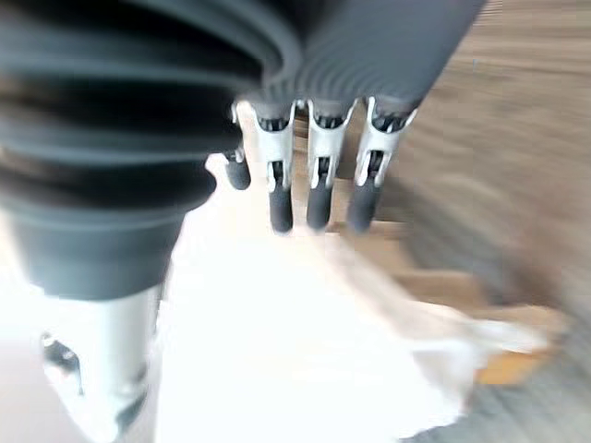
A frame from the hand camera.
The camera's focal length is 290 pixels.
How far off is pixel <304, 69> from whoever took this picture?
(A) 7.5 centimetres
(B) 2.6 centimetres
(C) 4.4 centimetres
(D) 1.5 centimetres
(A) 7.5 centimetres
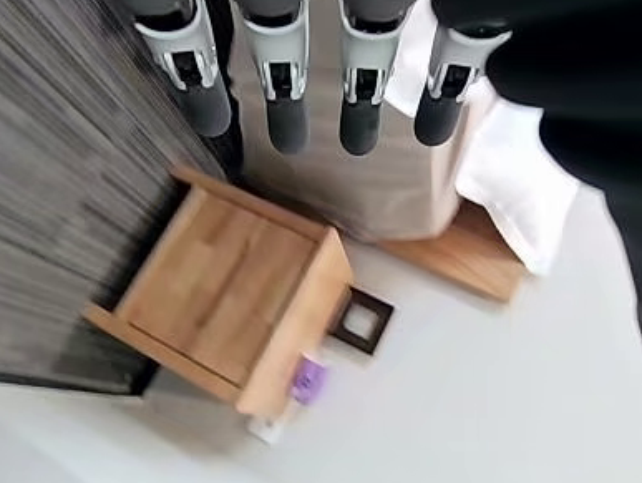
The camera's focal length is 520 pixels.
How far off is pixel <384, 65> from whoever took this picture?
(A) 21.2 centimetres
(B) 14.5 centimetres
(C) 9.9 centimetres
(B) 14.5 centimetres
